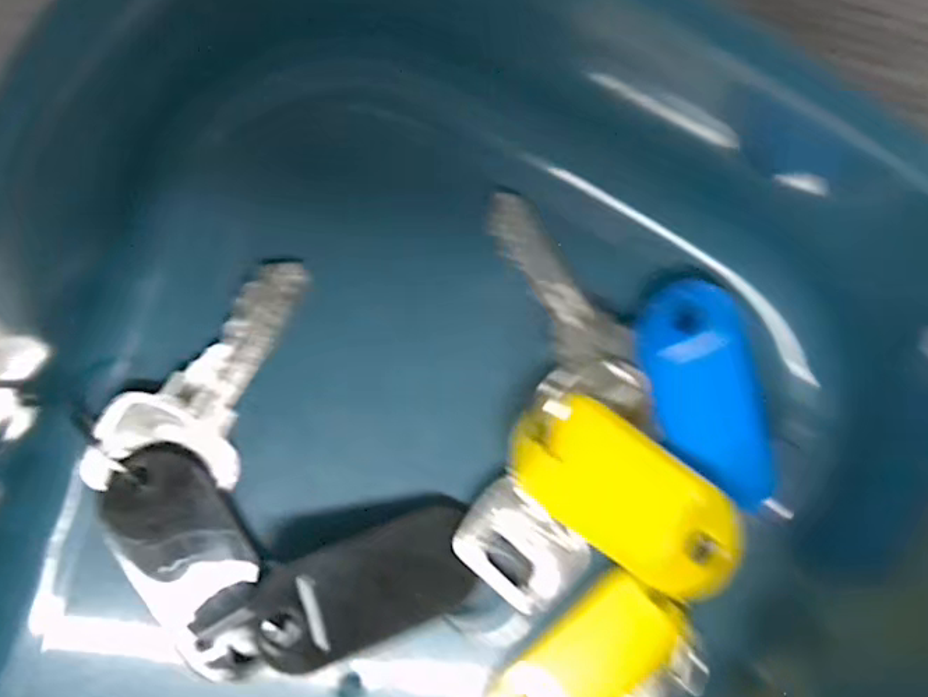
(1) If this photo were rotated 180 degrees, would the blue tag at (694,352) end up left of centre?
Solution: yes
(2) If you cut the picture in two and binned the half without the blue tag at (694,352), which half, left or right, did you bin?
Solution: left
